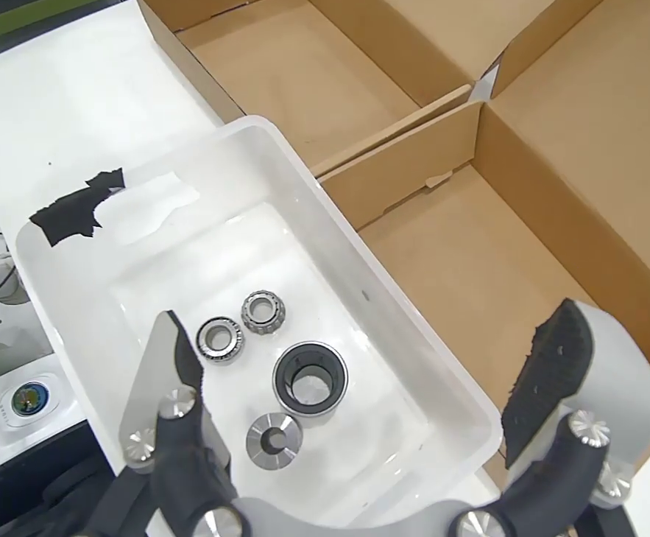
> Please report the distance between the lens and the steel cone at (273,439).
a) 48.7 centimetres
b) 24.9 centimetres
b) 24.9 centimetres
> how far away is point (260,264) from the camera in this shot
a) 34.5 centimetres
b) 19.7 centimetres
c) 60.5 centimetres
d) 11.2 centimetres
a) 34.5 centimetres
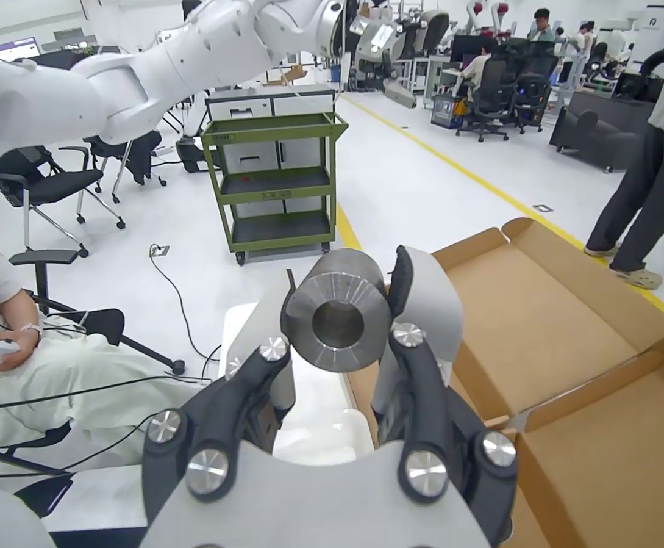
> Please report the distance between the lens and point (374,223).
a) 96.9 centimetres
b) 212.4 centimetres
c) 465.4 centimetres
b) 212.4 centimetres
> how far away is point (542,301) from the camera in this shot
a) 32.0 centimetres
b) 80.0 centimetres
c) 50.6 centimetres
c) 50.6 centimetres
